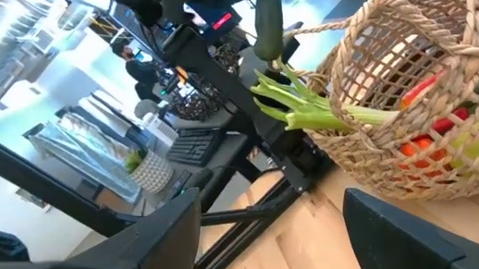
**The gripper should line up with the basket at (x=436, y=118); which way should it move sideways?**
right

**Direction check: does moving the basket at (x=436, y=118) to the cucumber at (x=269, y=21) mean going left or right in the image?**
left

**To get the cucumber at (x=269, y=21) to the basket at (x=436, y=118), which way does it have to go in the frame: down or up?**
down

